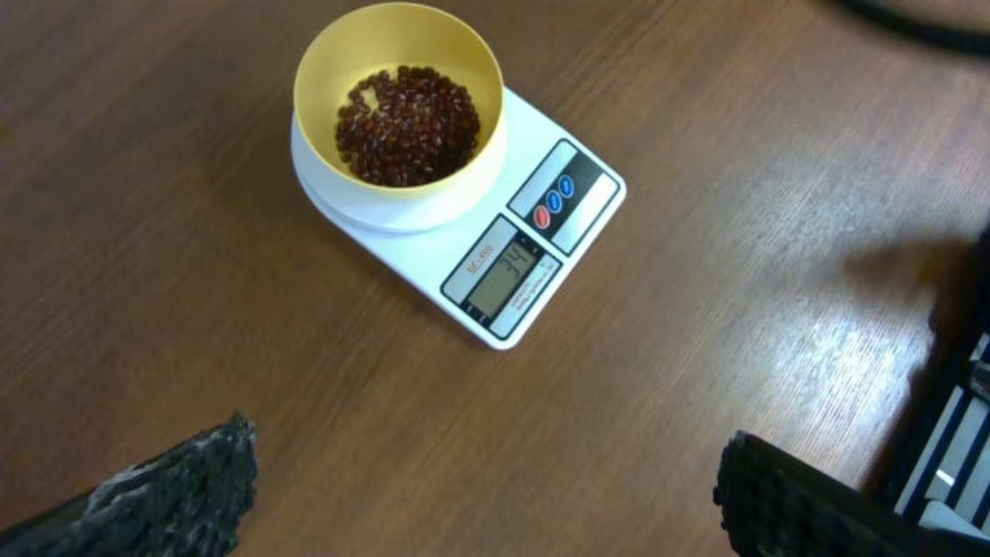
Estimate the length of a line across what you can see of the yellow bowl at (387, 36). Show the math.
Actual size ≈ 12.0 cm
Opposite edges: (294, 99), (503, 99)
Size in the image = 503 − 294 = 209 px
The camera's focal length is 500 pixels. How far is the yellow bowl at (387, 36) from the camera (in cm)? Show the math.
Depth = focal length × actual size / size in the image = 500 × 12.0 / 209 = 28.7 cm
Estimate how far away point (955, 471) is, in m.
0.330
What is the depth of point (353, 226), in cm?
33.2
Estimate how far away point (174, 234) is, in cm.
34.5
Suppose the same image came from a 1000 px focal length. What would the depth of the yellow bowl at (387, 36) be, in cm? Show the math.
Depth = focal length × actual size / size in the image = 1000 × 12.0 / 209 = 57.4 cm
